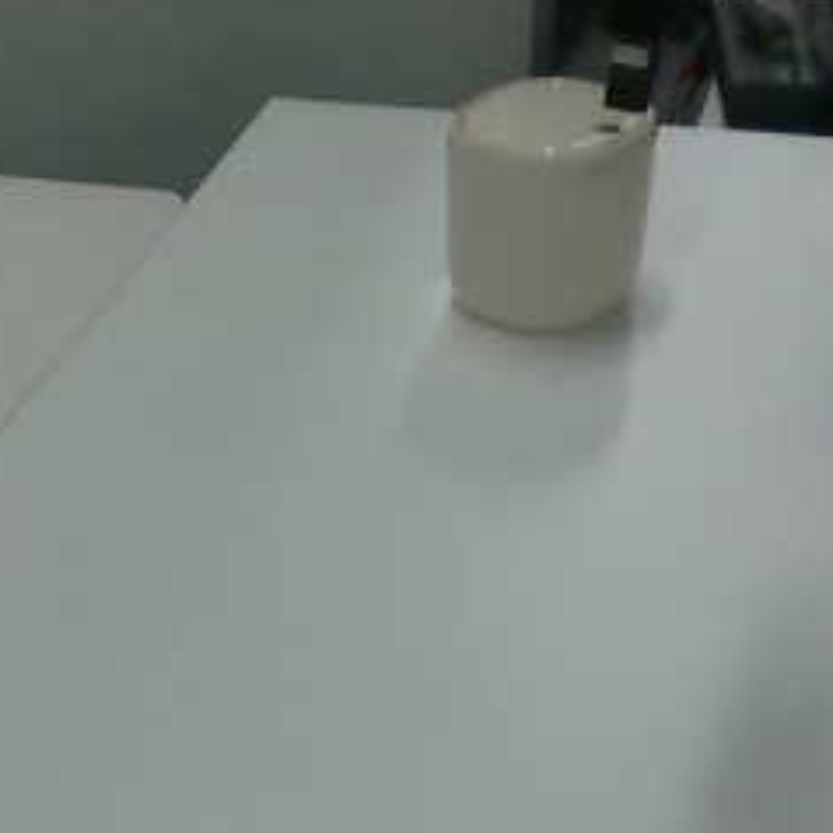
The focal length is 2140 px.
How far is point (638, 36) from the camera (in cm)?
97.9
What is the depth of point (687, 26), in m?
1.086
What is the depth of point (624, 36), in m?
0.982
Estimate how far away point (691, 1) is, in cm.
107.8
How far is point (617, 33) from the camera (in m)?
0.982
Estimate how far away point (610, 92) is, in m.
1.026
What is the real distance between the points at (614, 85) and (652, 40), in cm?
4.1
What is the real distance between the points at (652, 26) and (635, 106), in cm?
5.2
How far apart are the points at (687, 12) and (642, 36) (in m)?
0.122
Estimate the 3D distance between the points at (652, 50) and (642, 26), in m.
0.030
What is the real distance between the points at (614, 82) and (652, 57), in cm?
2.2
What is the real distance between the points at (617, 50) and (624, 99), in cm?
2.3
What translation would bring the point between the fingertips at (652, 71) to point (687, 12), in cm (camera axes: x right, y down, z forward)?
2.2, -3.6, 1.9
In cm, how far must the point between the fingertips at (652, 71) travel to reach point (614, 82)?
5.2
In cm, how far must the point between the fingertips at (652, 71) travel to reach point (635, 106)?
5.6
